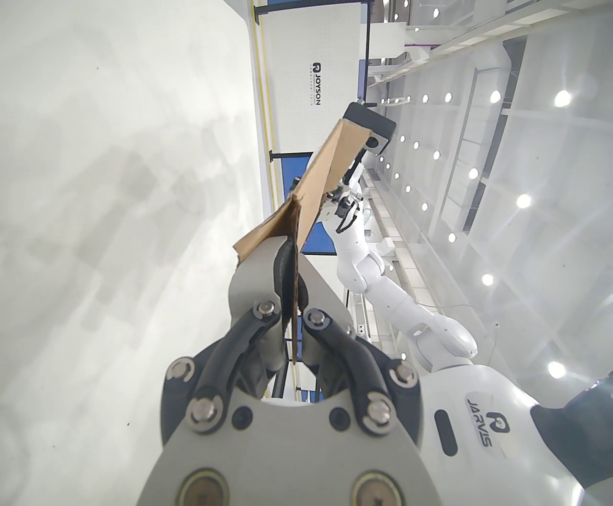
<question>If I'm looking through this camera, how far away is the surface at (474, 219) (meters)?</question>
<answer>4.378 m</answer>
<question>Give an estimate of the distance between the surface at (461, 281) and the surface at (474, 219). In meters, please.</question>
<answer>1.271 m</answer>
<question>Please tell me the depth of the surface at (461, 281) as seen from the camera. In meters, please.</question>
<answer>4.632 m</answer>
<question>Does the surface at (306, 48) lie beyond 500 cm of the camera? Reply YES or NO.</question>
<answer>NO</answer>
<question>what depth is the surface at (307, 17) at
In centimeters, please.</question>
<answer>214.6 cm</answer>
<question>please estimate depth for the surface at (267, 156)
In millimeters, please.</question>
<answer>2896 mm</answer>
